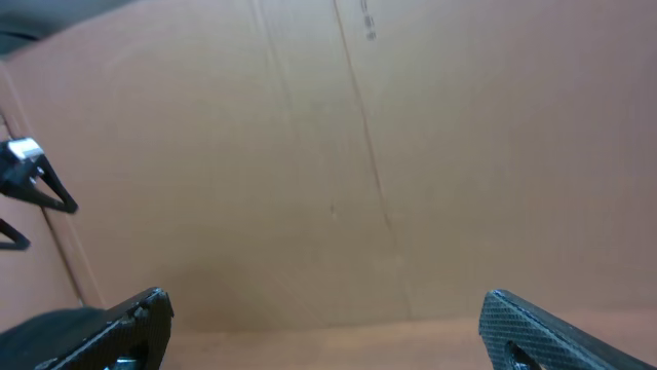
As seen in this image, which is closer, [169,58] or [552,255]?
[552,255]

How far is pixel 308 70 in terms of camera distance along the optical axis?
617 mm

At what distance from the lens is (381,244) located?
64.0cm

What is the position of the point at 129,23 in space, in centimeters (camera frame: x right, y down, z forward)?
(-41.9, -34.3, 70.6)

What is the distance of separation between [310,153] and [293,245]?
19.6cm

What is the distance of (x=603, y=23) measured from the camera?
0.478 m

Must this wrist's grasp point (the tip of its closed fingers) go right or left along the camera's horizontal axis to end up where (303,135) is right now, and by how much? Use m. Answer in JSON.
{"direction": "left", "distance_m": 0.043}

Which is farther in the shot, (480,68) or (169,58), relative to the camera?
(169,58)

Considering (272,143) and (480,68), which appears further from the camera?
(272,143)

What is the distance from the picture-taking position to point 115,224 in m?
0.827

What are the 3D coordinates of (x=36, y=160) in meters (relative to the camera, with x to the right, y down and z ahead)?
(-0.363, -0.029, 0.414)

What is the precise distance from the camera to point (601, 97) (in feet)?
1.627

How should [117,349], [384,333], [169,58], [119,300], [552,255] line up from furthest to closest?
1. [119,300]
2. [169,58]
3. [384,333]
4. [552,255]
5. [117,349]

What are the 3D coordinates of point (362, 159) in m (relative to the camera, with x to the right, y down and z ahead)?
(0.069, -0.044, 0.620)

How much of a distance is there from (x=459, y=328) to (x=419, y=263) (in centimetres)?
12.7

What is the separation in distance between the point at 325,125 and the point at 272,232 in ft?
0.825

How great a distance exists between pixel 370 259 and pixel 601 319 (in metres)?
0.375

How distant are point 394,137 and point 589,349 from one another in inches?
21.78

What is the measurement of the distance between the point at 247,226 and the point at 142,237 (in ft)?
0.979

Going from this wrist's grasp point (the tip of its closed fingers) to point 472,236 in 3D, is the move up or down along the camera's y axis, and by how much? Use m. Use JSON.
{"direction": "down", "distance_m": 0.059}

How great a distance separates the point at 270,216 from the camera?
2.287ft

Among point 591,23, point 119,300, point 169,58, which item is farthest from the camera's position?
point 119,300

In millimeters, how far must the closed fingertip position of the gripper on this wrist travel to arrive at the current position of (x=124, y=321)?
50

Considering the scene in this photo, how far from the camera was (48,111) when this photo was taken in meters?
0.819

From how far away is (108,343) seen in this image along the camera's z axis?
2.70 inches

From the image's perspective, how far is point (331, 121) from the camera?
24.56 inches

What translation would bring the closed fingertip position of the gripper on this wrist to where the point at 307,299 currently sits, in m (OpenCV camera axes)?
(-0.038, 0.212, 0.614)
